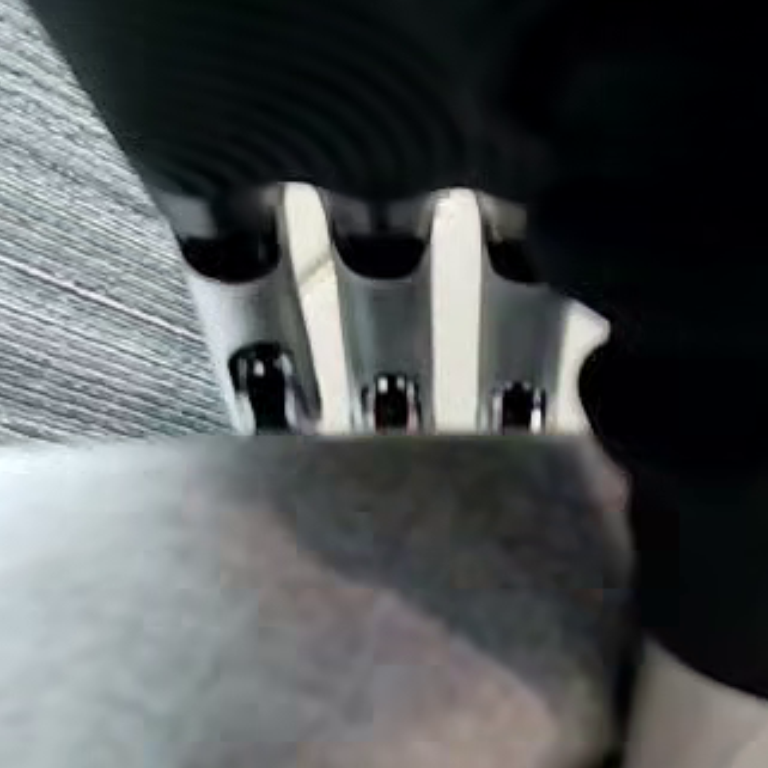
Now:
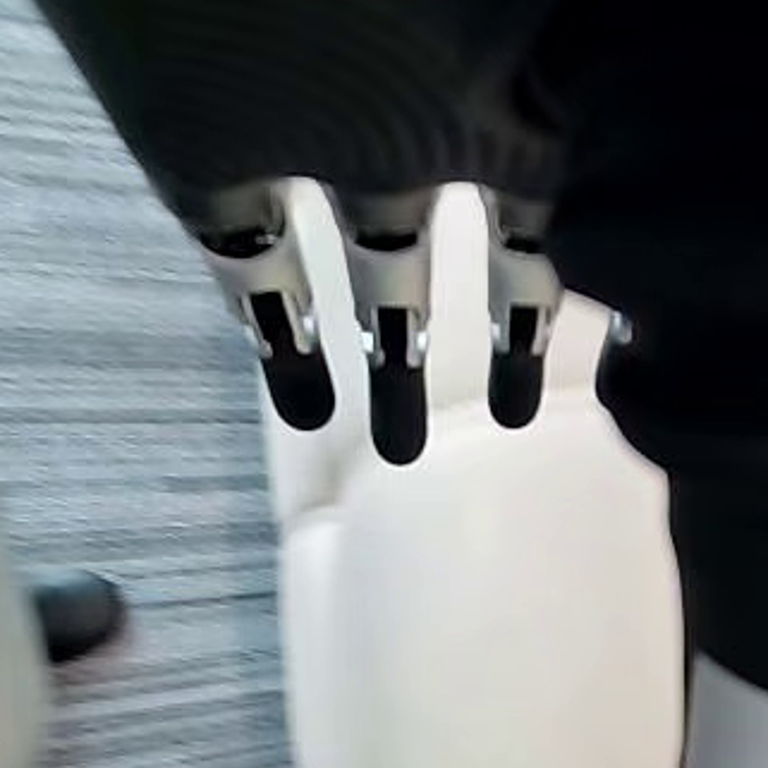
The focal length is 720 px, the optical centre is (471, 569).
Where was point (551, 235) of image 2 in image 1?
on the gripper
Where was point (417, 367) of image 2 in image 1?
moved
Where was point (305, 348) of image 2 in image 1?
on the gripper
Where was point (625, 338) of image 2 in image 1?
on the gripper
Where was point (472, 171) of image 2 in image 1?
on the gripper
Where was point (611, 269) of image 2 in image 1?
on the gripper
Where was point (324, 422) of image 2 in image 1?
moved
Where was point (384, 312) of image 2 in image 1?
moved
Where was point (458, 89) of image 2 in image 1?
on the gripper
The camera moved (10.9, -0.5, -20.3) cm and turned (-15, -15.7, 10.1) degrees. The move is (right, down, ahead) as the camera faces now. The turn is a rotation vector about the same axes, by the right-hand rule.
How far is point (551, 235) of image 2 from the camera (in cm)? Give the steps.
In image 1: it moves with the camera, so can't triangulate
Estimated depth ≈ 6.6 cm
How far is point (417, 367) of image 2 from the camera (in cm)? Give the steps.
In image 1: it moved, so can't triangulate
Estimated depth ≈ 17.1 cm
